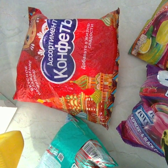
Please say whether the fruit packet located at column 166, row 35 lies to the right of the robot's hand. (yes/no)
Yes.
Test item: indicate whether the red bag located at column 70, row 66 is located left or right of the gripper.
That's left.
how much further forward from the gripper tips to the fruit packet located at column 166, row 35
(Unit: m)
Looks like 0.171 meters.
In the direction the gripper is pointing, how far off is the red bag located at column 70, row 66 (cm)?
Close to 16.3 centimeters.
